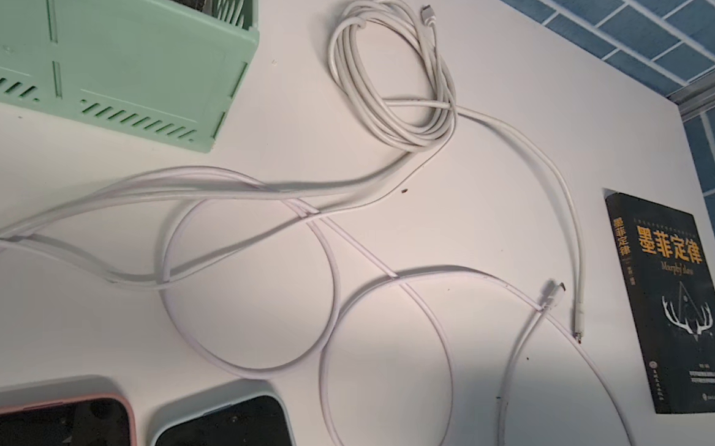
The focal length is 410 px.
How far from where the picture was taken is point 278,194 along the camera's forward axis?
0.850 feet

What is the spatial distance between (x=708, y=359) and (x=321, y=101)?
474mm

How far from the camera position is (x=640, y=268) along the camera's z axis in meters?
0.464

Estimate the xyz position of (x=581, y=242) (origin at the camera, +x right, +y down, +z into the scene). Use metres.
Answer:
(0.206, 0.020, 0.429)

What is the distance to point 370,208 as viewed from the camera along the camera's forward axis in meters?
0.302

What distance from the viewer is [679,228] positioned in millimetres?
540

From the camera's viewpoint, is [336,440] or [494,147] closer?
[336,440]

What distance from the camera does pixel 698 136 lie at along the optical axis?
2.296 ft

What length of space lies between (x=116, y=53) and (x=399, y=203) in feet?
0.686

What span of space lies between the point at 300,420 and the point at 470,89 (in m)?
0.327

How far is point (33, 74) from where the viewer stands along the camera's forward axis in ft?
0.574

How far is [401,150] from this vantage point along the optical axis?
0.342 meters

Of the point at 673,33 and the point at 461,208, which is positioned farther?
the point at 673,33

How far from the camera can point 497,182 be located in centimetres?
39.7

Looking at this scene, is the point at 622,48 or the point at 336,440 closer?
the point at 336,440

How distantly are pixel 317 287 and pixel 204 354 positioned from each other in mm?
81

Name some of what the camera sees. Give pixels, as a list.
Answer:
- white charging cables (397, 81)

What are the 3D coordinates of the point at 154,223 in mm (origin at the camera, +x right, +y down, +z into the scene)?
(-112, 0, 212)
